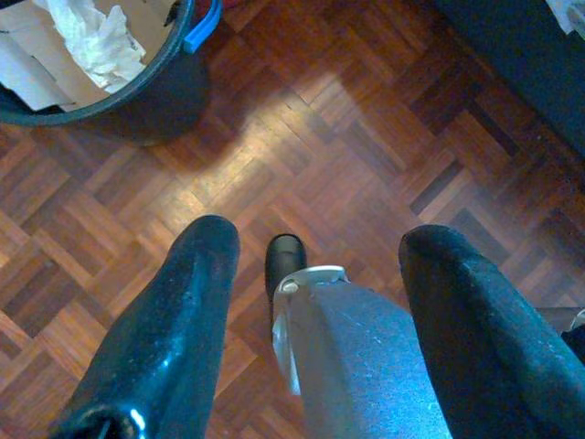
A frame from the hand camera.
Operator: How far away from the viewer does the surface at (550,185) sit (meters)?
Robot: 0.670
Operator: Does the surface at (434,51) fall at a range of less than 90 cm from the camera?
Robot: Yes
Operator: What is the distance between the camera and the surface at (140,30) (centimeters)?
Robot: 46.1
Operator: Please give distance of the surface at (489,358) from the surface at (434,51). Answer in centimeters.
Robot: 71.6
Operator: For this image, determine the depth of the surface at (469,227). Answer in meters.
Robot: 0.662
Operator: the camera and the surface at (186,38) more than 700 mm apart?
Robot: No
